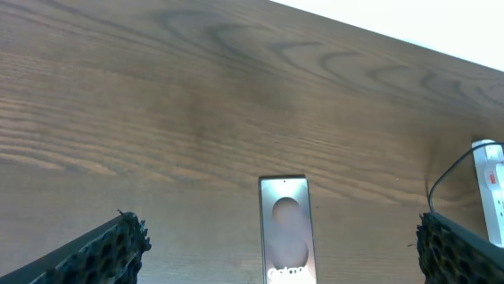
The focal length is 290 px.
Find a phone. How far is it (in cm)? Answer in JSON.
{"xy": [287, 243], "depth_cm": 41.8}
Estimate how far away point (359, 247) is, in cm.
45.3
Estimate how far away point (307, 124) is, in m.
0.49
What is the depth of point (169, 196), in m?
0.39
